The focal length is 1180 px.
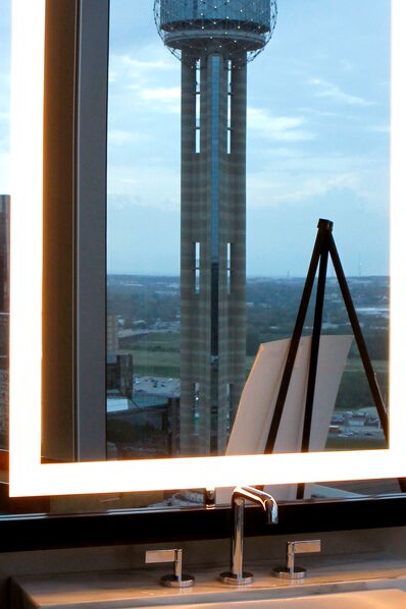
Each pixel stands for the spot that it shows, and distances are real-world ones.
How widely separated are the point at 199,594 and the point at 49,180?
77 centimetres

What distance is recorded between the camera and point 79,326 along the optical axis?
211 centimetres

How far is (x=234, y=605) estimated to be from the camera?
2013mm

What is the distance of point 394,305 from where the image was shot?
2.29 m

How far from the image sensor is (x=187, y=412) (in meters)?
2.17

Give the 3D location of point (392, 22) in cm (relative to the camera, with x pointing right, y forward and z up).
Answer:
(37, 230, 55)

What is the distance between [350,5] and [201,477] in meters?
0.94

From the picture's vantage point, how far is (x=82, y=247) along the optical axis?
2111 millimetres

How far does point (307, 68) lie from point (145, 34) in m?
0.33

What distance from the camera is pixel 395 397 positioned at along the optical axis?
7.52ft

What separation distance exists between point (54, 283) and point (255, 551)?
2.17ft

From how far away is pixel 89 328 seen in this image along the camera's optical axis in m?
2.11

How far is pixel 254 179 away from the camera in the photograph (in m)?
2.22

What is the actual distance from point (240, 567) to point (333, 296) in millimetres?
538

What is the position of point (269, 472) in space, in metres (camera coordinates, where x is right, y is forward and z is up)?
(0.13, 2.22, -0.32)

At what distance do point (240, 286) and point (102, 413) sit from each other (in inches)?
13.8

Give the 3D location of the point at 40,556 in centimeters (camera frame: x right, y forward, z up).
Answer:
(-30, 215, -46)

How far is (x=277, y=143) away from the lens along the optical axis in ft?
7.32
